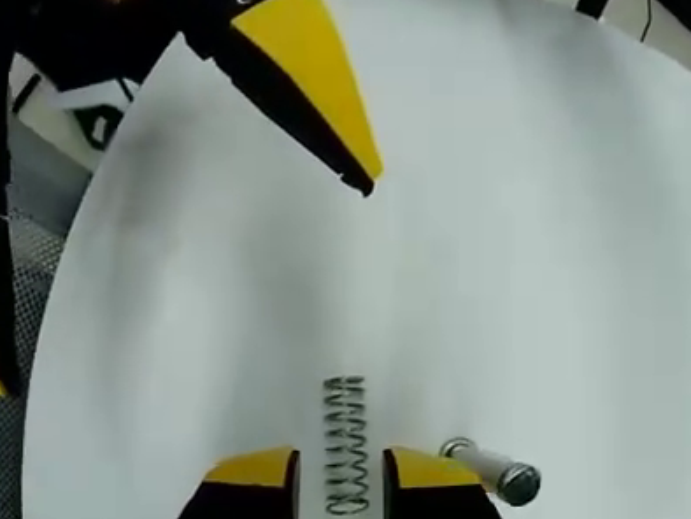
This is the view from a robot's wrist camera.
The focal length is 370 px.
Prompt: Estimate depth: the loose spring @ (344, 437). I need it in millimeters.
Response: 126mm

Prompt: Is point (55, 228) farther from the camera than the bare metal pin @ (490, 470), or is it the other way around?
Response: point (55, 228)

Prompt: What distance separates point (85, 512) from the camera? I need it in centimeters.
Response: 10.6cm

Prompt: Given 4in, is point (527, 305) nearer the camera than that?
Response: no

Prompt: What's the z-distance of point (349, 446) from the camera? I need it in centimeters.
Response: 12.4cm

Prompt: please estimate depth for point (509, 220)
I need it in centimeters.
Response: 16.4cm

